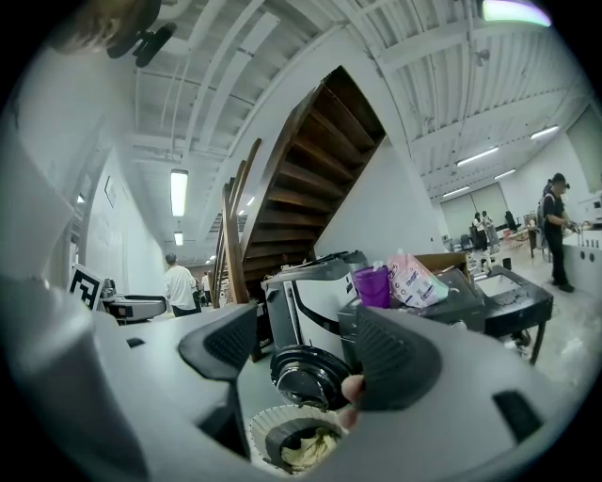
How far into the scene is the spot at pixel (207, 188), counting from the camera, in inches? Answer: 78.9
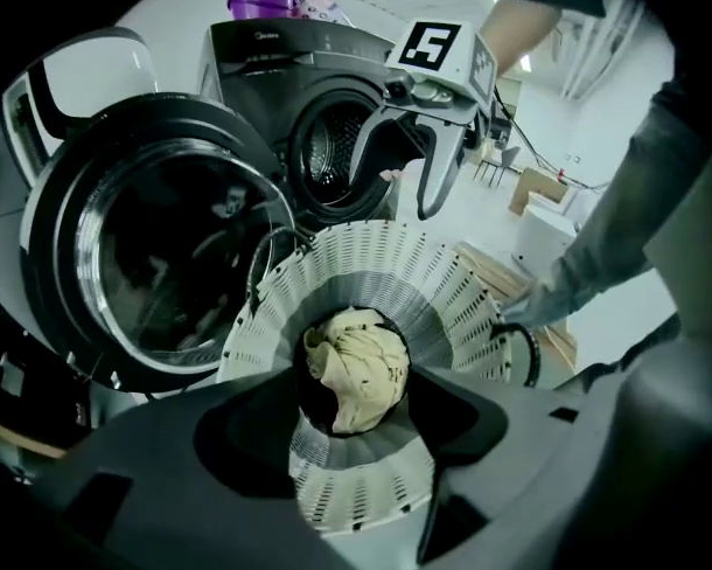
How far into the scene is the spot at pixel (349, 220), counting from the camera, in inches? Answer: 23.4
